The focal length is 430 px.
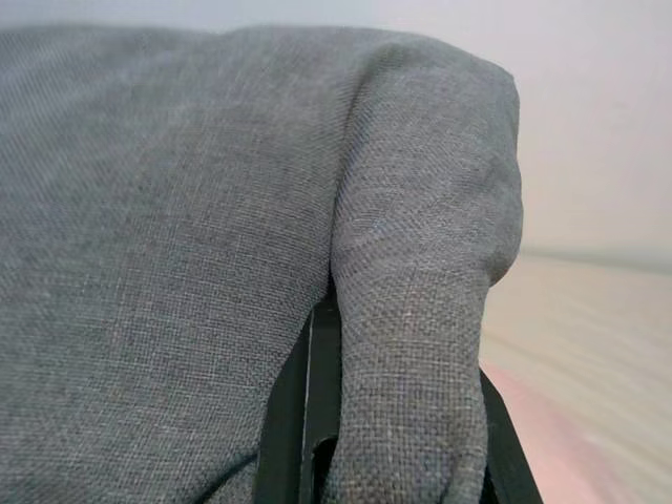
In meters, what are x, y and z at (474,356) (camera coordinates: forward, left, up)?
(0.069, -0.022, -0.018)

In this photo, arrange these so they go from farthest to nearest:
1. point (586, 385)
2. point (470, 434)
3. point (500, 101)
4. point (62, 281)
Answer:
point (586, 385), point (500, 101), point (62, 281), point (470, 434)

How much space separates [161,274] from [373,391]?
5.0 cm

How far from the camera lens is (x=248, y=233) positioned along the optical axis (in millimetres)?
97

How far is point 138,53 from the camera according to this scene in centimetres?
13.1

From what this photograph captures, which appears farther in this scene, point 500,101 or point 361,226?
point 500,101

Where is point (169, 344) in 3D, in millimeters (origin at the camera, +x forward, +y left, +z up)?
(83, 32, -19)

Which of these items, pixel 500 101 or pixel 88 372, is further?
pixel 500 101

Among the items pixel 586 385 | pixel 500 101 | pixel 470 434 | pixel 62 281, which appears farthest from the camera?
pixel 586 385

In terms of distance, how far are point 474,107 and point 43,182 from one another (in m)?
0.111

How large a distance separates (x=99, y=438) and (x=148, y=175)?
0.054 m

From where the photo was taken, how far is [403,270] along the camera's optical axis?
3.10 inches

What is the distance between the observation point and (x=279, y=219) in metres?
0.100

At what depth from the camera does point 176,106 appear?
0.377ft

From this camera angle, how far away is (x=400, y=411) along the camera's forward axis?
6.2cm

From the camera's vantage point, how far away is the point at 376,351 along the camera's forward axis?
0.069m

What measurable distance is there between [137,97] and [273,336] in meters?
0.079

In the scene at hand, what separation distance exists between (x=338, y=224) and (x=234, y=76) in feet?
0.195

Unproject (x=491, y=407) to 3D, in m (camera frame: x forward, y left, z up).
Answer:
(0.068, -0.025, -0.026)

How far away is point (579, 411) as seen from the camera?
1.644ft

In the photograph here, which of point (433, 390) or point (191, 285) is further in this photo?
point (191, 285)

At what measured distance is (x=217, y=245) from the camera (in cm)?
9.4
